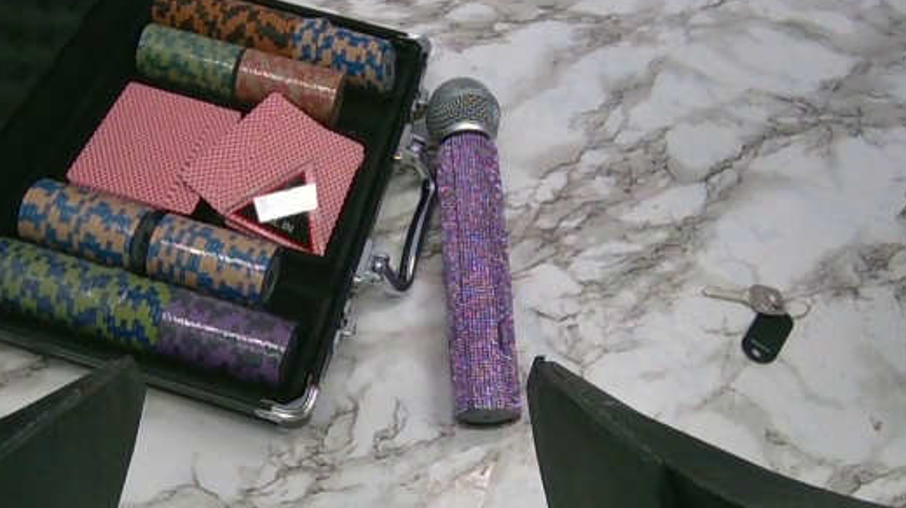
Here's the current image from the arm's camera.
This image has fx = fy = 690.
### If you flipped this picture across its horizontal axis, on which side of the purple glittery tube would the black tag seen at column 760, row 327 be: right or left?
right

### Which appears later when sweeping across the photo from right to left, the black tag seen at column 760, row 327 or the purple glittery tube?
the purple glittery tube

